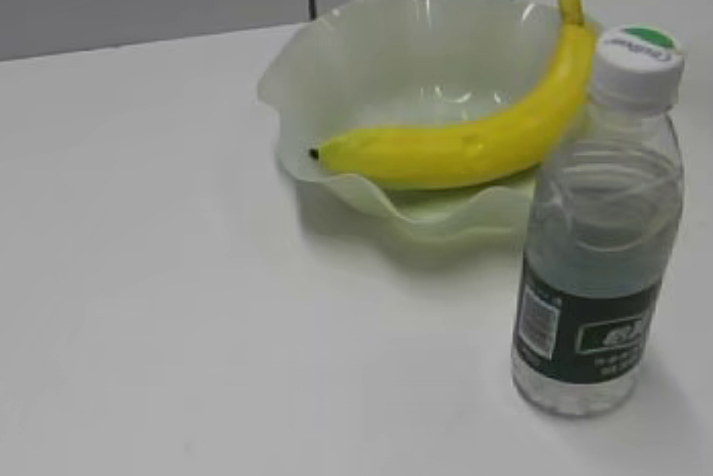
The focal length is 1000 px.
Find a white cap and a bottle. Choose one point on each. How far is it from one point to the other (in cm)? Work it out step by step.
White cap: pixel (640, 60), depth ≈ 34.7 cm
Bottle: pixel (609, 188), depth ≈ 37.0 cm
Difference across the image ≈ 4.0 cm
Depth difference = 37.0 - 34.7 = 2.3 cm
Straight-line distance = √(difference across the image² + depth difference²) = √(4.0² + 2.3²) = 4.6 cm
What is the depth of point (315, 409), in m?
0.462
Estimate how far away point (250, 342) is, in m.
0.493
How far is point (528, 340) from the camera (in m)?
0.435
